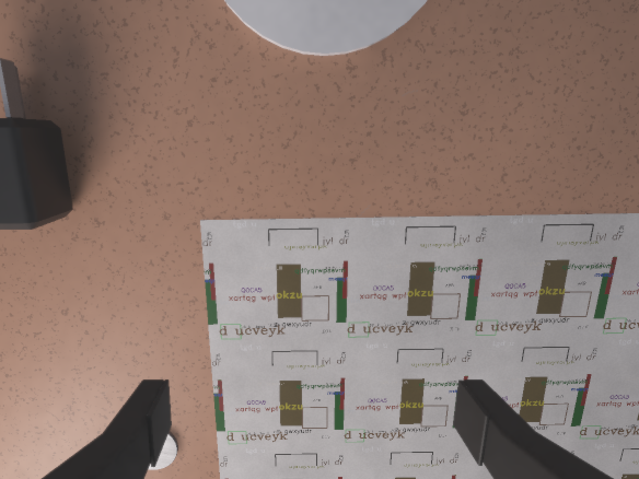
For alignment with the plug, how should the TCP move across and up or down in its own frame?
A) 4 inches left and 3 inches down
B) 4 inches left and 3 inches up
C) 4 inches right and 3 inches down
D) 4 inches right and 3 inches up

B

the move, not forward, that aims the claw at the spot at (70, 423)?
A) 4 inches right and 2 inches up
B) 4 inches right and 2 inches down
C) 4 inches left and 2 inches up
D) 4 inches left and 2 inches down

D

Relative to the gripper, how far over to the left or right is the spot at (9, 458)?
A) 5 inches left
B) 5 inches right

A

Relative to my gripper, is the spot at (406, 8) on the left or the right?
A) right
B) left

A

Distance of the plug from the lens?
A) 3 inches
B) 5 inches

B

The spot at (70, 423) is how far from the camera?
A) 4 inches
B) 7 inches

B

